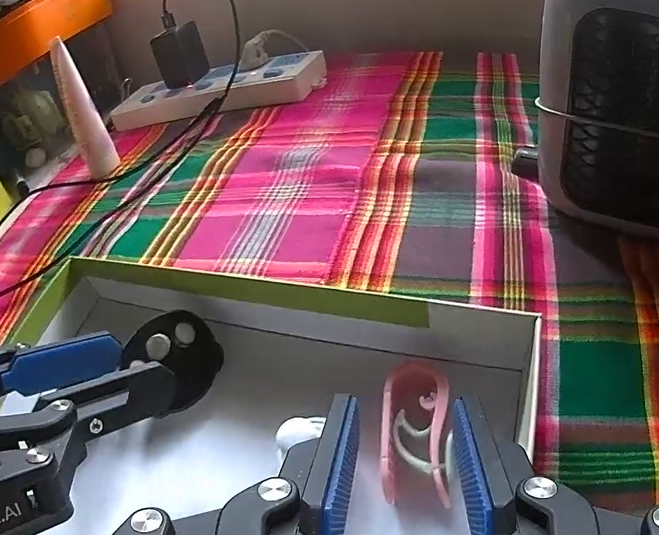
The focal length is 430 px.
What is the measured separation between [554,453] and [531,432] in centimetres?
4.0

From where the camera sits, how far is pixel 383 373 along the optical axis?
159mm

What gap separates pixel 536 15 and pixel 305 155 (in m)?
0.33

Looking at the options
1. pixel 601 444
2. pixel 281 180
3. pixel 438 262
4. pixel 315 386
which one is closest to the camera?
pixel 601 444

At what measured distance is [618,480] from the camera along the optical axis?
0.353ft

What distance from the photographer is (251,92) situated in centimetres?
37.2

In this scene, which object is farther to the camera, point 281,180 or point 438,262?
point 281,180

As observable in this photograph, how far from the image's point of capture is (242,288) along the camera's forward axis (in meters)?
0.17

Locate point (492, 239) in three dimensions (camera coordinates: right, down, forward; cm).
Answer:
(7.9, -1.4, 19.9)

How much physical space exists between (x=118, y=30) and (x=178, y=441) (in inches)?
24.48

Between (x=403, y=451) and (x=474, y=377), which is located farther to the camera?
(x=474, y=377)

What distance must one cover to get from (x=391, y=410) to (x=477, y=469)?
5.5 cm

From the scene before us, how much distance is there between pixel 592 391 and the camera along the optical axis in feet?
0.44

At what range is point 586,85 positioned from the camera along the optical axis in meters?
0.14

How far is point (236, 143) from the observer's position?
33.2cm

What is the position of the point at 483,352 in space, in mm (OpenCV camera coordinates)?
(54, 30, 143)

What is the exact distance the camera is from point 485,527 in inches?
2.54
